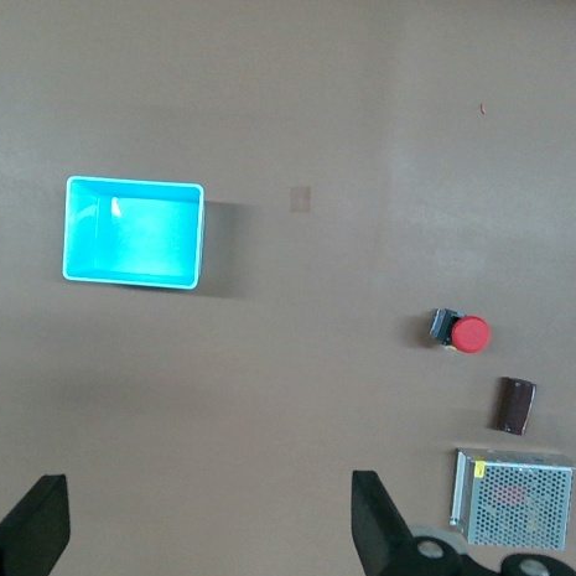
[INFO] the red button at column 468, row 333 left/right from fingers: right: 24.1 cm
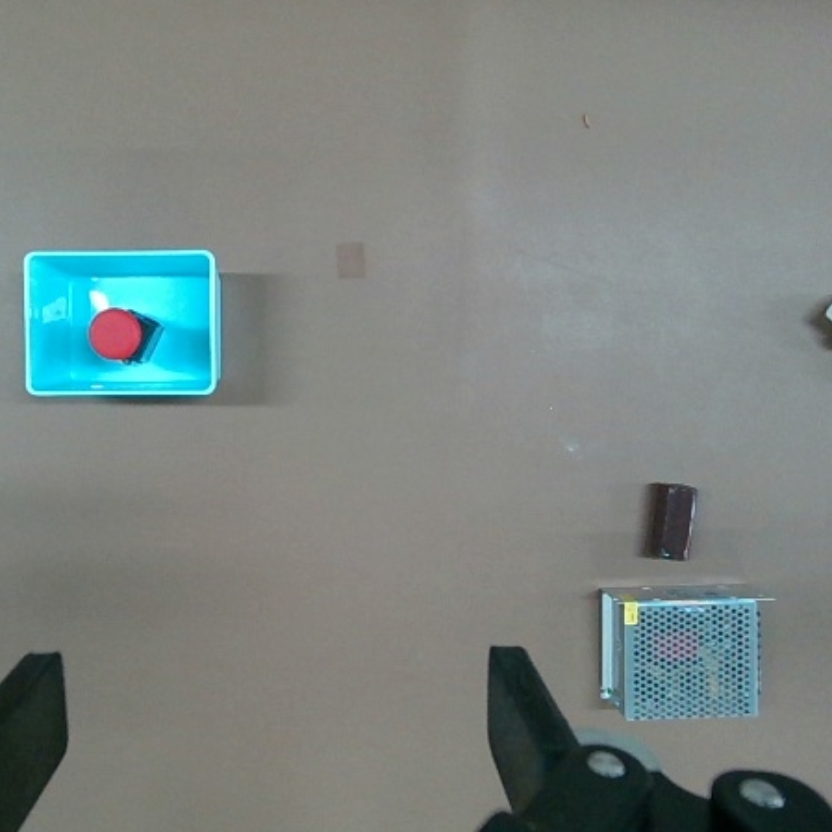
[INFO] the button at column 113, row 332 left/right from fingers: left: 14.7 cm
